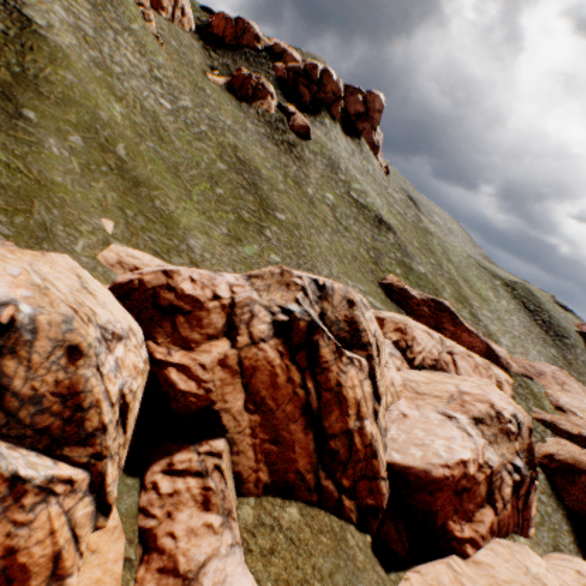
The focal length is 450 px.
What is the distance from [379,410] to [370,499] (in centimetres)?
487

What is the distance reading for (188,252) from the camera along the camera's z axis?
98.0 feet

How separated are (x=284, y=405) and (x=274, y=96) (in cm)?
5108

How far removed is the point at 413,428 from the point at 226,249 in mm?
17899

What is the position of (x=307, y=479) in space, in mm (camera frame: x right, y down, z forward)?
(667, 8909, 20595)

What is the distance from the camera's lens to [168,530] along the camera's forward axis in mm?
15274

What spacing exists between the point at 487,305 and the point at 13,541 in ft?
213

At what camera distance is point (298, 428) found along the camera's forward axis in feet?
68.0

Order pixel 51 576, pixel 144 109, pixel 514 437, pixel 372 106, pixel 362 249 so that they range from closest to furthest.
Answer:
pixel 51 576, pixel 514 437, pixel 144 109, pixel 362 249, pixel 372 106

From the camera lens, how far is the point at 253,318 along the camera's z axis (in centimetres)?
2123

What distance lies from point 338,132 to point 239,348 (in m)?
55.7

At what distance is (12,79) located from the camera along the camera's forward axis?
2930 cm

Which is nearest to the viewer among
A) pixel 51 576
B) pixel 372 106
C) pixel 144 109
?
pixel 51 576

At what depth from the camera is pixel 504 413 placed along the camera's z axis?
29.6 m

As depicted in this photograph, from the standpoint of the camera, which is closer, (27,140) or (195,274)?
(195,274)

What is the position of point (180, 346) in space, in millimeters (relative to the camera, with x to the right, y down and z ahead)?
(-4964, 2408, 19507)

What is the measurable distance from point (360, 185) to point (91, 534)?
56.7 m

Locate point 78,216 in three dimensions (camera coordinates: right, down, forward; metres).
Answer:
(-11.85, -4.08, 25.28)

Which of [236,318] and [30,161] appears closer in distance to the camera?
[236,318]

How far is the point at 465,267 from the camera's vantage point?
73.6 metres

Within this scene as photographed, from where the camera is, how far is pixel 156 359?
18759 millimetres

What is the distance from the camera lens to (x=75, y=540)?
12.8m

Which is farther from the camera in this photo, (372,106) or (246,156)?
(372,106)
